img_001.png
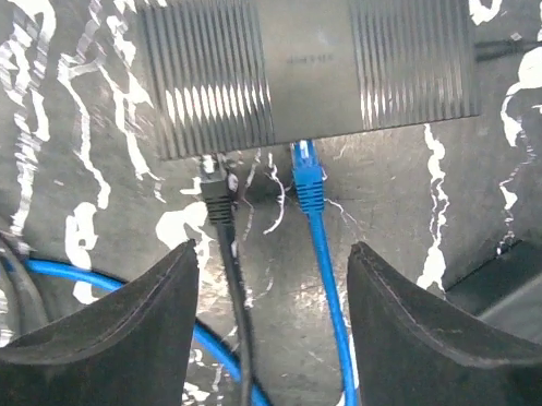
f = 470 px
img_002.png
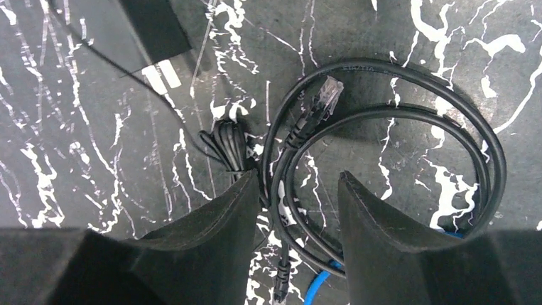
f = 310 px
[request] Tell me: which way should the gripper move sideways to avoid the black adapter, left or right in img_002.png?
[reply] right
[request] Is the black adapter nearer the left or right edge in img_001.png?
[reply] right
